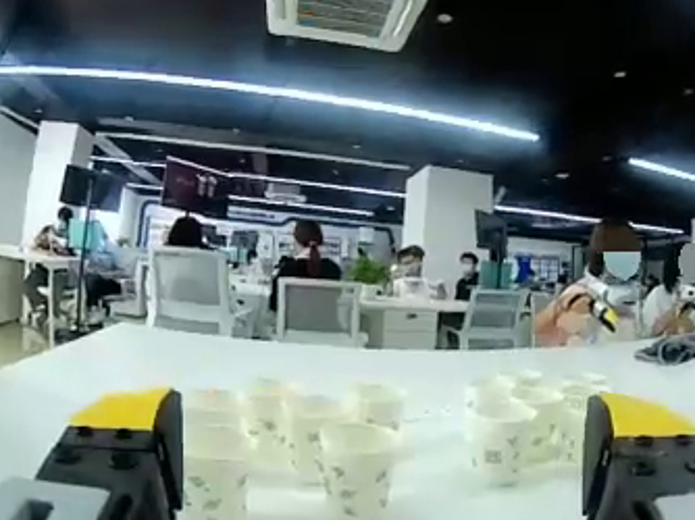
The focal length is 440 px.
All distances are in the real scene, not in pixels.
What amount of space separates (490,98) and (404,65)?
2.998 ft

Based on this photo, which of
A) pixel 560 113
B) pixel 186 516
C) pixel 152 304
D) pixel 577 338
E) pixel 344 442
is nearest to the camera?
pixel 186 516

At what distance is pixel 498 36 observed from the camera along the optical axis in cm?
271.5

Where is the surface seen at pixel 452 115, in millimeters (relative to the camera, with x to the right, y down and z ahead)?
(1031, -1421, 4087)

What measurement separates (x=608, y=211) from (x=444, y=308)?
3674mm

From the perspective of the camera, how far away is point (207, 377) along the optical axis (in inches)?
30.01

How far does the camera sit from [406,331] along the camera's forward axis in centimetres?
303.5

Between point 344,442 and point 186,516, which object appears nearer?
point 186,516

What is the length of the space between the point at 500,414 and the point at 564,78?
11.478 ft

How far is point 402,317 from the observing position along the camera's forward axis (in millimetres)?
3036

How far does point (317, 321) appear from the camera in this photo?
236.4cm

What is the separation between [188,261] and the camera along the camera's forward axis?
7.155 ft

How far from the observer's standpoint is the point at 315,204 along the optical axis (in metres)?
5.690

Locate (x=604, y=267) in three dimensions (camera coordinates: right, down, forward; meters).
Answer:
(1.060, 0.058, 1.607)

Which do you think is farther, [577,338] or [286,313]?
[286,313]

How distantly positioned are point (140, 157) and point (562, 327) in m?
5.663

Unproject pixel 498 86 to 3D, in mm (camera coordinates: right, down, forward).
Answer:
(1305, -1500, 3450)

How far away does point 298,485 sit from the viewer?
402 mm

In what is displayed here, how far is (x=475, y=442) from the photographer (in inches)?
16.62

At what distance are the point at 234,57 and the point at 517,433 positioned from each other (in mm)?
3905

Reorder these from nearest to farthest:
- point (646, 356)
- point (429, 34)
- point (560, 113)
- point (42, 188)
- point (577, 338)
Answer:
point (646, 356) → point (577, 338) → point (429, 34) → point (560, 113) → point (42, 188)

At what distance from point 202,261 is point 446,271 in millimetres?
3952

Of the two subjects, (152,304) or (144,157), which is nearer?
(152,304)
